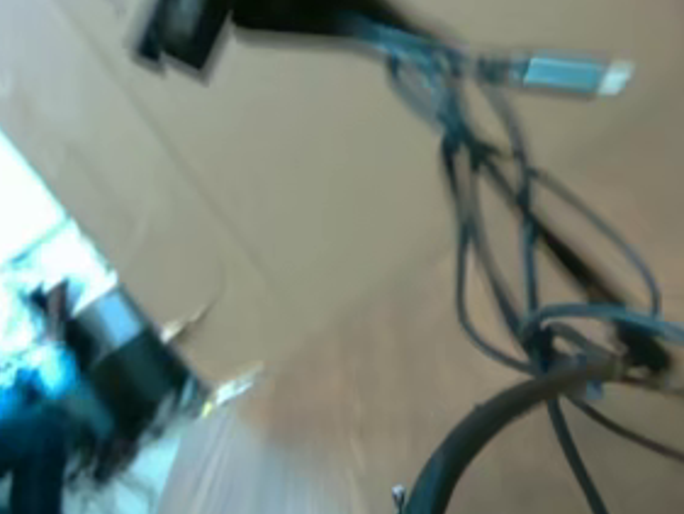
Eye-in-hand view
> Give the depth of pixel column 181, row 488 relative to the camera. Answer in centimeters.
Approx. 85.4 cm
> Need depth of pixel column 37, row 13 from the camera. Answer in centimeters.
Approx. 89.3 cm
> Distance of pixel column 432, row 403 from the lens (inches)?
Approx. 26.2 in
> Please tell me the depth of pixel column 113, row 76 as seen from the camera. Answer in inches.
Approx. 35.6 in
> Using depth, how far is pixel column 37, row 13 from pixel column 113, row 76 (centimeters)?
Approx. 9.9 cm
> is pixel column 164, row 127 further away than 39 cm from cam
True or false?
True
